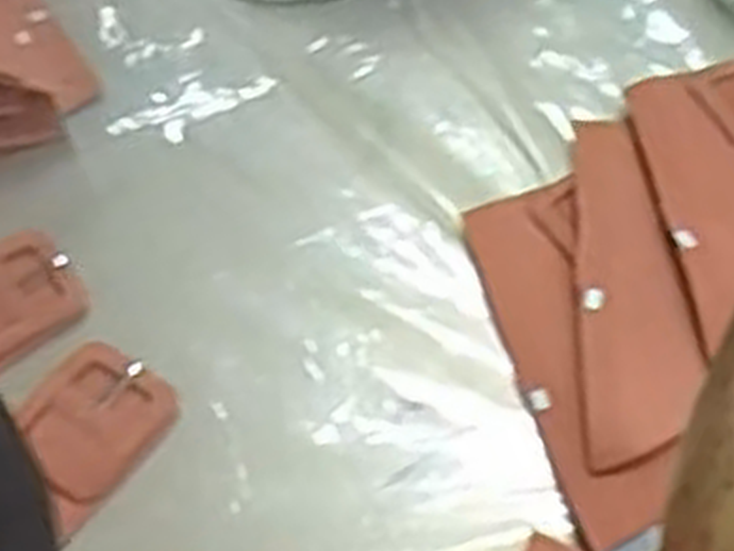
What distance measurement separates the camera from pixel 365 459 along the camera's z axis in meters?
0.50

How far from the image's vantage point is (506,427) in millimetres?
504

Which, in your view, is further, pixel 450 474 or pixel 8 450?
pixel 450 474

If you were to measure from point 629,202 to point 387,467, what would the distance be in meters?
0.14

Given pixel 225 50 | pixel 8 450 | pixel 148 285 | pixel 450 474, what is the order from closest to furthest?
pixel 8 450 < pixel 450 474 < pixel 148 285 < pixel 225 50

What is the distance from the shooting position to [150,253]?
55.9 cm

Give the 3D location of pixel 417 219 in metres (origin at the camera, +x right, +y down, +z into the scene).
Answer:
(0.020, -0.022, 0.554)

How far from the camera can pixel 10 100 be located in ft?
1.90

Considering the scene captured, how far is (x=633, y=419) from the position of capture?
0.48 m

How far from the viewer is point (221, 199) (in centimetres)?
57.2

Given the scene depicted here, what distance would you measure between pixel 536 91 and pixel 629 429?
168 millimetres

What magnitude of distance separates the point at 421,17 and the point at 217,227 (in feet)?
0.44

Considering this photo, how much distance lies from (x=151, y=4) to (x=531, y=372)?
24.3 cm

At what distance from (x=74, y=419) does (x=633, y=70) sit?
0.875ft

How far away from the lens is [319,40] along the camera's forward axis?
611mm

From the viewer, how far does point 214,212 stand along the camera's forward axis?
1.860 feet

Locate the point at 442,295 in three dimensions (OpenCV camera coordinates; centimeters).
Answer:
(2.9, 0.8, 53.6)

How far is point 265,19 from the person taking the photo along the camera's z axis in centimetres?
61.8

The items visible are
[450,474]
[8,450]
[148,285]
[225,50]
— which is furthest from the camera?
[225,50]

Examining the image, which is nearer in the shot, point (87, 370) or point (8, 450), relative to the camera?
point (8, 450)

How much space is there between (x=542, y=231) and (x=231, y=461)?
14.3 cm

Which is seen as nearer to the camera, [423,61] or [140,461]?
[140,461]

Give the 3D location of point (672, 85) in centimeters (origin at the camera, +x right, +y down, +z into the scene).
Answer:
(12.3, -7.7, 56.4)
